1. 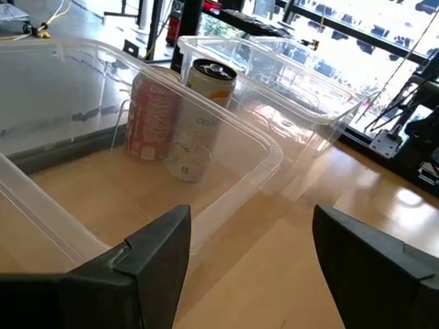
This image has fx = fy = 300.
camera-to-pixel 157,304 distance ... 70 mm
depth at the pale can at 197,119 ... 317 mm
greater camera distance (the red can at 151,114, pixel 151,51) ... Pixel 151,51
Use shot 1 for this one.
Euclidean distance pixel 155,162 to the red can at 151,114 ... 80 mm
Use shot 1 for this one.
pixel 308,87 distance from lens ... 579 mm
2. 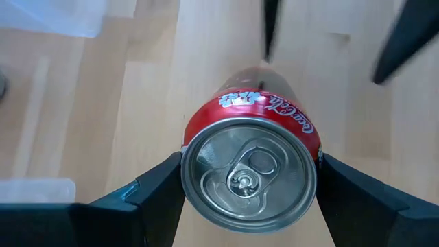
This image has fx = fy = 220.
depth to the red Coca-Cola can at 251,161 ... 92 mm
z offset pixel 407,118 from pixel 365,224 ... 164 mm
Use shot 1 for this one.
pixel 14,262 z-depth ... 257 mm
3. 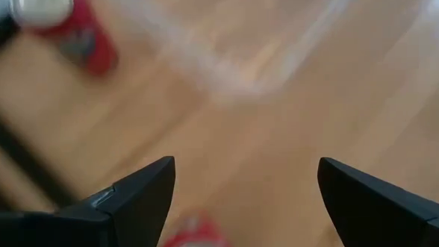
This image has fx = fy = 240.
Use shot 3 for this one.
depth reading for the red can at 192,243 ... 297 mm
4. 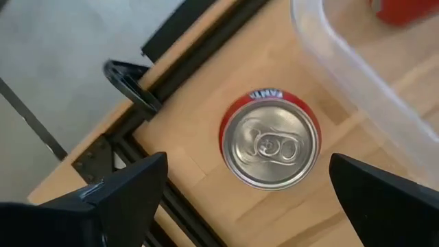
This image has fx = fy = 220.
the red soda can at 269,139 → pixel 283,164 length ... 17 mm
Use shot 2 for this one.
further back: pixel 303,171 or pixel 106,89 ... Pixel 106,89
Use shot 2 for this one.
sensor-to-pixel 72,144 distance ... 223 mm
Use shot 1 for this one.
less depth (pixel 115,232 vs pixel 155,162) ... Pixel 115,232
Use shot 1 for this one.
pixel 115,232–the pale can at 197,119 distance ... 149 mm
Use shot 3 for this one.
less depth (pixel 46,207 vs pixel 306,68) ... Pixel 46,207
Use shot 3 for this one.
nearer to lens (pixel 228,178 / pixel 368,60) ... Pixel 228,178
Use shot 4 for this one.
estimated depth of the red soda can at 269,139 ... 130 mm
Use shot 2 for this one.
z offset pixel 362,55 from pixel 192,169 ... 144 mm
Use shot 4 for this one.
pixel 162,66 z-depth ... 246 mm
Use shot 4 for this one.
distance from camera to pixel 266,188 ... 135 mm
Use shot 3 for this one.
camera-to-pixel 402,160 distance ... 357 mm
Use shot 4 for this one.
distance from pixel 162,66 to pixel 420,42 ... 261 mm
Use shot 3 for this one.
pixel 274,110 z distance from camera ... 346 mm
